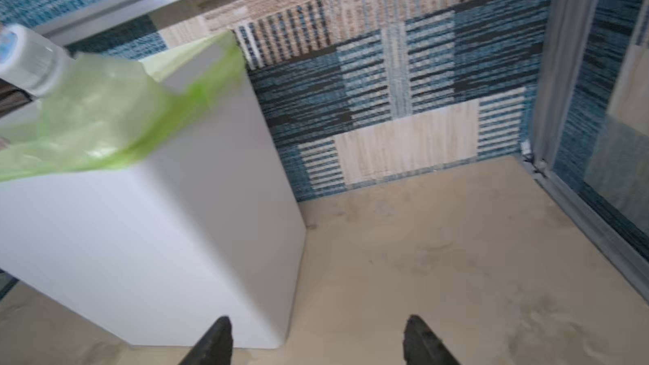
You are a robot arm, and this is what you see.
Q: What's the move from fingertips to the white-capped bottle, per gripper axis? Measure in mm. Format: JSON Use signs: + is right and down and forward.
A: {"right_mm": -156, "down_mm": -78, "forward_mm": 92}
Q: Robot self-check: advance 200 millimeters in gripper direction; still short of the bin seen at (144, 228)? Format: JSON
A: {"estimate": false}
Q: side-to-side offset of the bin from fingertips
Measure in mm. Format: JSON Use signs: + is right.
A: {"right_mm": -140}
